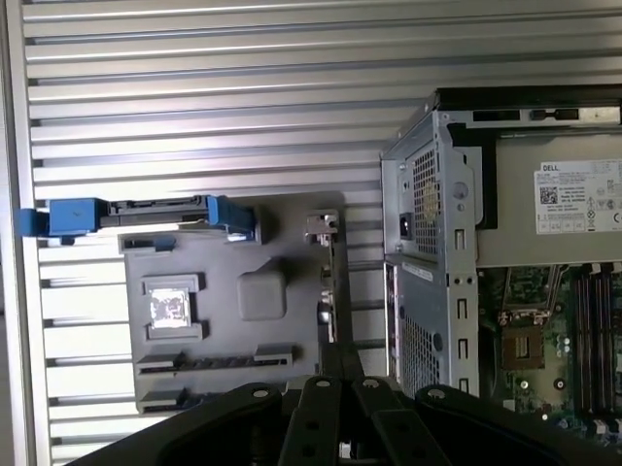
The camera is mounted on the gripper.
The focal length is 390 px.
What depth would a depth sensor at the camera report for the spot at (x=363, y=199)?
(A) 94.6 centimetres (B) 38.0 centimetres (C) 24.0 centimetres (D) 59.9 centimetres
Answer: B
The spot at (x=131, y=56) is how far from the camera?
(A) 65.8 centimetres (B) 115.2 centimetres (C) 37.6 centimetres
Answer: C
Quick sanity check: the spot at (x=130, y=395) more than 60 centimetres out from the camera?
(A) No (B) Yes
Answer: A
